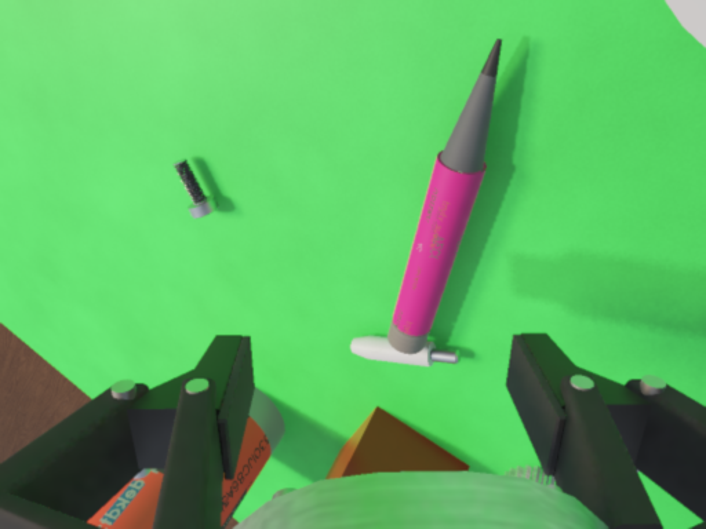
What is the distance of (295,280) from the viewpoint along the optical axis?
0.747 feet

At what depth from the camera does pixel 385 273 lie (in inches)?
8.09

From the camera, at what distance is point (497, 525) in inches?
2.40

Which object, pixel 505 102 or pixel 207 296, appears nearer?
pixel 505 102

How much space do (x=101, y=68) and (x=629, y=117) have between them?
0.182 meters

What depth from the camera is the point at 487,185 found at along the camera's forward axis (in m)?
0.169

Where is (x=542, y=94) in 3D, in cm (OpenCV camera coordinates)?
(5.1, -4.6, 14.7)

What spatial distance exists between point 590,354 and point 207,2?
0.562ft

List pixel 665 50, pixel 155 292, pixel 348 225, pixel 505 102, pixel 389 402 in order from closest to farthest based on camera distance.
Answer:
pixel 665 50 < pixel 505 102 < pixel 348 225 < pixel 389 402 < pixel 155 292

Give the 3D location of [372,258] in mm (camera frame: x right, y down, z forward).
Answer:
(7, -2, 204)

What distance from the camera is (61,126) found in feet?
0.767

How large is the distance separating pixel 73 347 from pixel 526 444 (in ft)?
0.904

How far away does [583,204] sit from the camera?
160 millimetres

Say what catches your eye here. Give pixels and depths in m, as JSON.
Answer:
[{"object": "marker", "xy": [444, 215], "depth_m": 0.164}, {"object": "plug", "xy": [389, 353], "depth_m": 0.215}, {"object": "bolt", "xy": [196, 190], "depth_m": 0.212}]

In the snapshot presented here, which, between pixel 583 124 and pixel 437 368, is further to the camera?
pixel 437 368

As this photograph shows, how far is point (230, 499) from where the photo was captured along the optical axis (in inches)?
10.05

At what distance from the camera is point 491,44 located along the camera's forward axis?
0.478 ft
